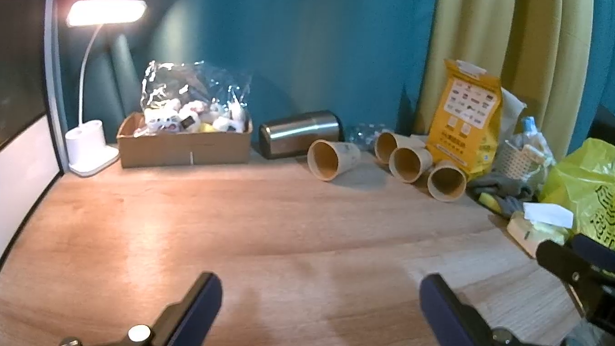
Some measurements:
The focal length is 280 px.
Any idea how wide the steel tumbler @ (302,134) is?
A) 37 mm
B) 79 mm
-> B
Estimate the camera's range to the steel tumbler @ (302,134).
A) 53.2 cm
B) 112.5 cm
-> A
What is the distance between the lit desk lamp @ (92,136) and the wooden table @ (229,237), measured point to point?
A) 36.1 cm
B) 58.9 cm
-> A
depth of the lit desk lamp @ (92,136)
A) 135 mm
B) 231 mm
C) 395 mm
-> C
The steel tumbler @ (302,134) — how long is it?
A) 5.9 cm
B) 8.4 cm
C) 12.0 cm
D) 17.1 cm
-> D
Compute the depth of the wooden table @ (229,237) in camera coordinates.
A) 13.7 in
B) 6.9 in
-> A
